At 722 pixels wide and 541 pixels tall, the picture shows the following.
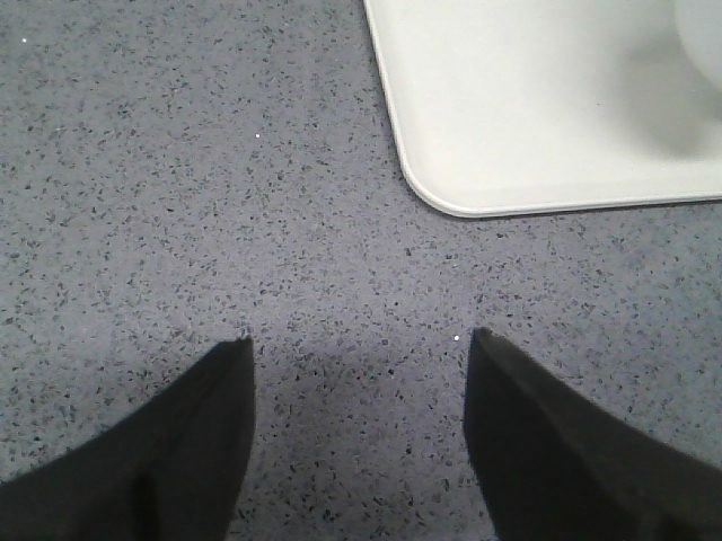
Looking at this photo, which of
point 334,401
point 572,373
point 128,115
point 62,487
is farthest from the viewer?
point 128,115

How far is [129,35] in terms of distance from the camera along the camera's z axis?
0.990 ft

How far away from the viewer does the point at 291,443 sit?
22.2 cm

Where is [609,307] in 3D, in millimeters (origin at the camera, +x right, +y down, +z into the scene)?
(121, 30, 272)

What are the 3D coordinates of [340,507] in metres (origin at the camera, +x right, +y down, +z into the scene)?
(-0.008, 0.101, 0.215)

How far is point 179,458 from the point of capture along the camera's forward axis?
0.257 feet

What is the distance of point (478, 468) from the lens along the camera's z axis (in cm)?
11.0

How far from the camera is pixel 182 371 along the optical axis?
0.227 m

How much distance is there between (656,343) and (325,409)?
16.1cm

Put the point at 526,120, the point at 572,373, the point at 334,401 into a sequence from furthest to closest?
1. the point at 526,120
2. the point at 572,373
3. the point at 334,401

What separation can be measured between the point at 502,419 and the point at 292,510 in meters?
0.143

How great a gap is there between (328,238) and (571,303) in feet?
0.399

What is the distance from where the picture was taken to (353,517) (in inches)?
8.42

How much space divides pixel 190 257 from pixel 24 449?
9.5 cm

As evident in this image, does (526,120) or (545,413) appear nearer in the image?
(545,413)

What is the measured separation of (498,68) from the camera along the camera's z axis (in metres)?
0.331

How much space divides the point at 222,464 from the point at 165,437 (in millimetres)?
21

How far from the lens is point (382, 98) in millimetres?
310

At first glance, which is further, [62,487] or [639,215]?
[639,215]

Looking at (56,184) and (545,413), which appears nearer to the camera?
(545,413)

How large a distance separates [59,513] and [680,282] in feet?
0.974

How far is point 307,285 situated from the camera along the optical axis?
0.829 ft

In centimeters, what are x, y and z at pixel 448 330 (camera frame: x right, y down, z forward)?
(4.0, 3.9, 25.4)
